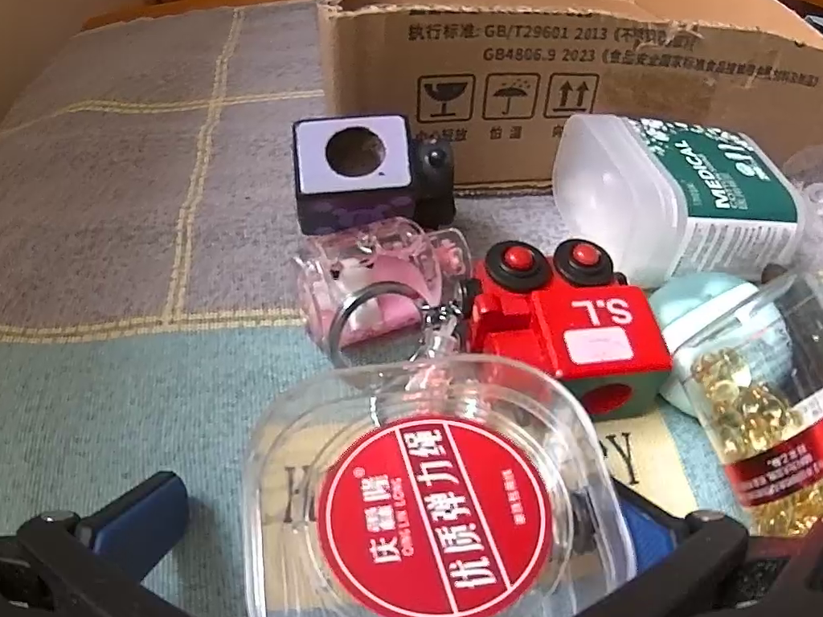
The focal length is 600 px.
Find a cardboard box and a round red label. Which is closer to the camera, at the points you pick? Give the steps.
Cardboard box: at (486, 26), depth: about 17.5 cm
Round red label: at (432, 512), depth: about 12.1 cm
Depths: 12.1 < 17.5
Closer: round red label
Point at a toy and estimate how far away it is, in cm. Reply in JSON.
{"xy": [567, 316], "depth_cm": 15.5}
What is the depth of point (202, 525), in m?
0.145
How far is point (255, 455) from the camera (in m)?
0.156
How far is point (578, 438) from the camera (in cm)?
12.7
